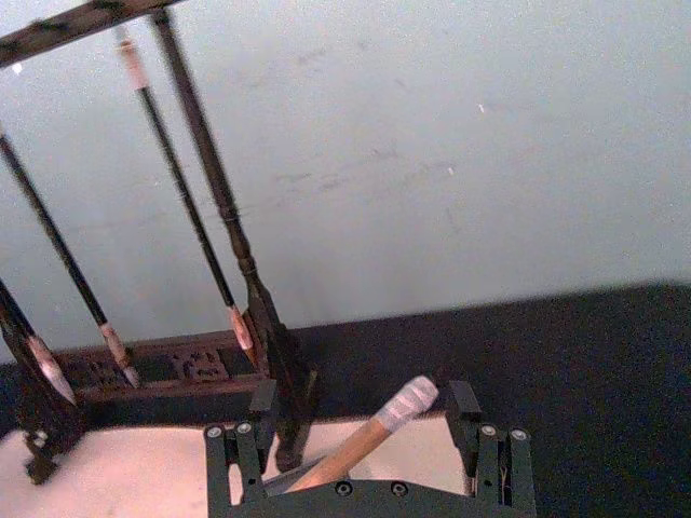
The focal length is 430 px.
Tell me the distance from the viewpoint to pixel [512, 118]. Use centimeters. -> 38.4
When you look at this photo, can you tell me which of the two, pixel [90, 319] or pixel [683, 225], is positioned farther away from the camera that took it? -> pixel [90, 319]
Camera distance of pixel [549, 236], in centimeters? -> 42.8
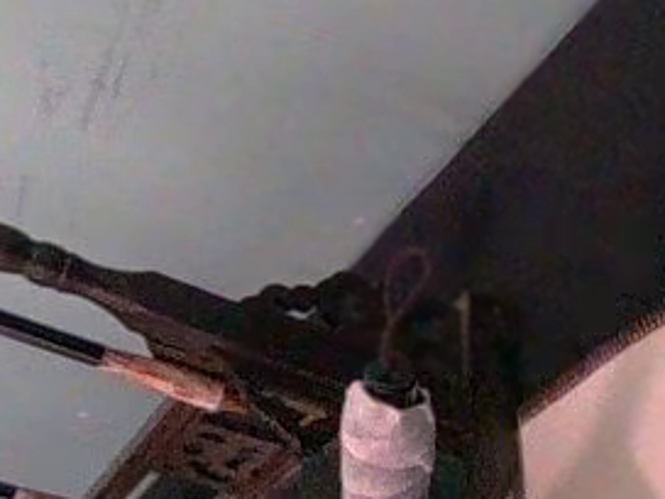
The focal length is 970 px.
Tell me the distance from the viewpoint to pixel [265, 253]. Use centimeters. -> 53.0
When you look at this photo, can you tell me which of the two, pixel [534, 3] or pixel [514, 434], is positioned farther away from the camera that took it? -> pixel [534, 3]
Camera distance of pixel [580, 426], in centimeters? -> 29.5
